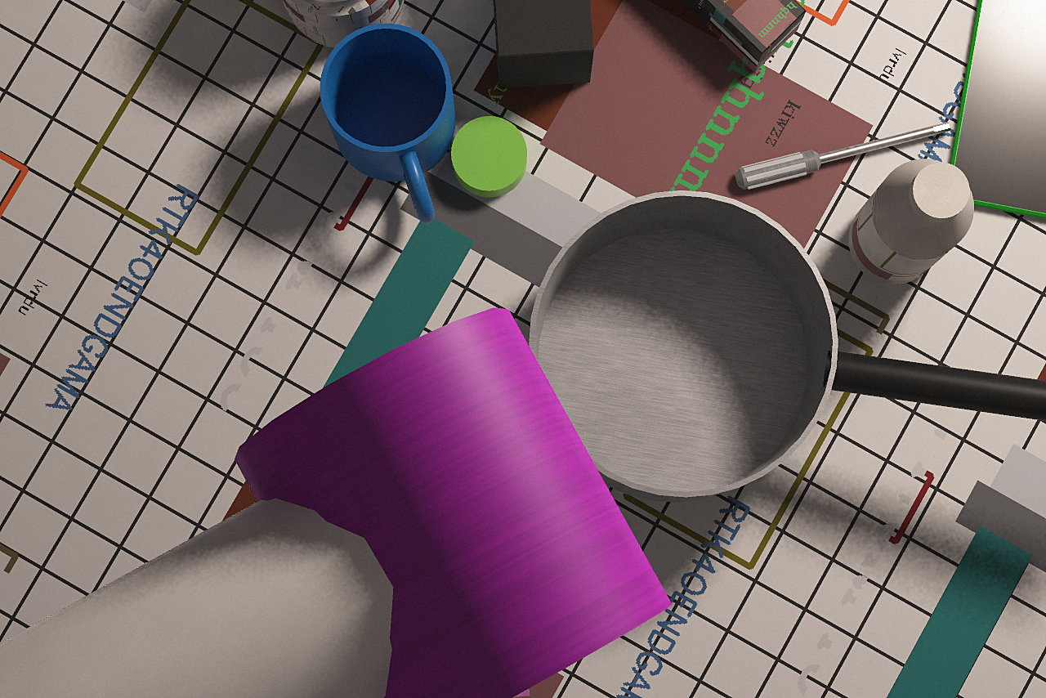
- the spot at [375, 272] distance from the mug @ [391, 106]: 0.3 feet
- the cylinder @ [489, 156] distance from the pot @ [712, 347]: 0.6 feet
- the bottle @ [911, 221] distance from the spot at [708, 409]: 0.6 feet
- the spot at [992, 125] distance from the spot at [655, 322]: 0.8 feet
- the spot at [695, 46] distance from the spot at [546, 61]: 0.4 feet
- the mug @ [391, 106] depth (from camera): 4.5 feet
